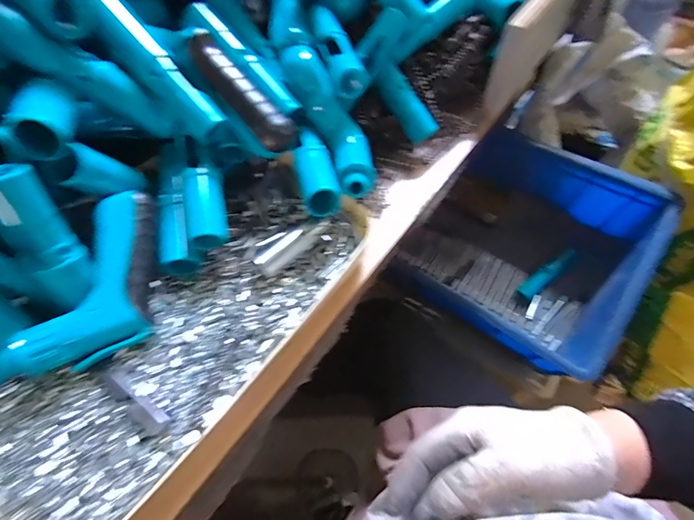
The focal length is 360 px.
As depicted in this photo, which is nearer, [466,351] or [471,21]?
[471,21]

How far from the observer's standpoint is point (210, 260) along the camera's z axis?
1.002ft

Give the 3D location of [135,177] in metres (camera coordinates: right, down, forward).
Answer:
(-0.171, -0.067, 0.292)

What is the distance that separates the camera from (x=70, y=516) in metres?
0.213

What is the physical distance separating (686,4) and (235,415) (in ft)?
6.935

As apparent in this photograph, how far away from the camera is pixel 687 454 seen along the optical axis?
239 mm

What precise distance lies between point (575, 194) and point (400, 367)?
1.342ft

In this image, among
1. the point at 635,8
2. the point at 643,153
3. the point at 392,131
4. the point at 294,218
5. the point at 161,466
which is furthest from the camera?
the point at 635,8

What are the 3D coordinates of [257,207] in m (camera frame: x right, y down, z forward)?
(-0.086, -0.050, 0.344)

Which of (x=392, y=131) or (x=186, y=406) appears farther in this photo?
(x=392, y=131)

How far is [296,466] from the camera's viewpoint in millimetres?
797

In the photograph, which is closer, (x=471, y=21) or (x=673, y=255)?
(x=471, y=21)

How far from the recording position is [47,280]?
0.243m

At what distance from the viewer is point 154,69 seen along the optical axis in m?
0.269

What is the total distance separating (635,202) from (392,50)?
0.447 m

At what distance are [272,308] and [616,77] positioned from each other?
0.817 meters

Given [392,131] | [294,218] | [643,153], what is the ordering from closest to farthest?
1. [294,218]
2. [392,131]
3. [643,153]

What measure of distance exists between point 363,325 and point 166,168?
365 mm

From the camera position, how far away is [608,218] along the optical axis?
60.4 cm

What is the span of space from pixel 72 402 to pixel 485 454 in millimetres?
277

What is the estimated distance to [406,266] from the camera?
1.772ft

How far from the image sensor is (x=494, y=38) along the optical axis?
410 mm

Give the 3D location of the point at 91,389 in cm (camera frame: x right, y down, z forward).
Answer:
(-17.5, 8.8, 24.5)
